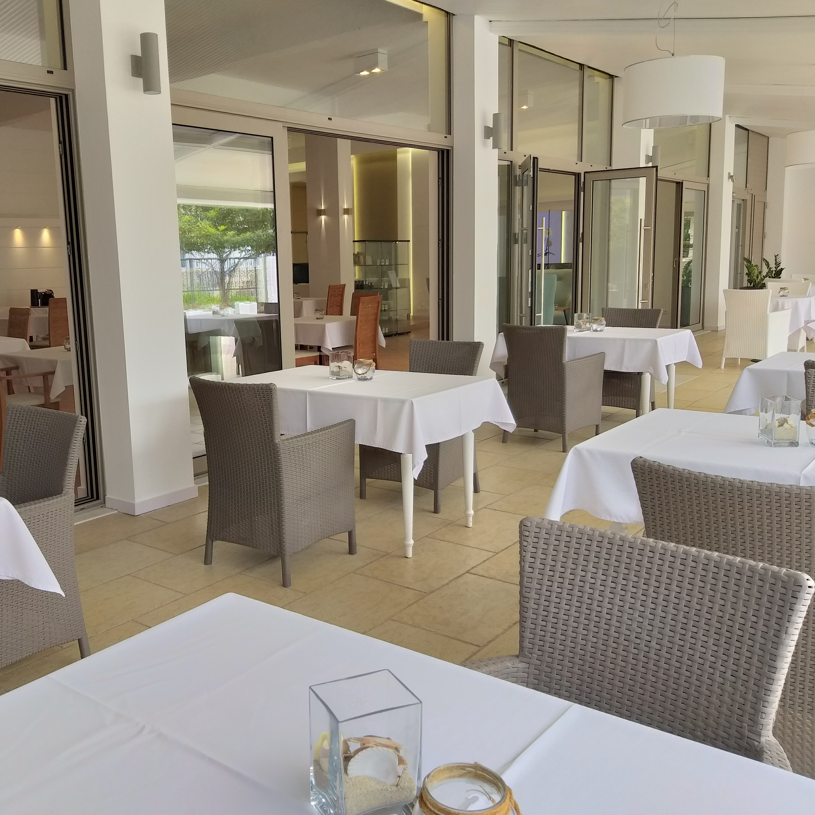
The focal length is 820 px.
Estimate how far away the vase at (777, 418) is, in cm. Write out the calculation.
Opposite edges: (780, 396), (780, 446)
Real span ≈ 15.5 cm
Span in pixels = 446 − 396 = 50 px
Distance from the camera = focal length × real span / span in pixels = 820 × 15.5 / 50 = 254.2 cm
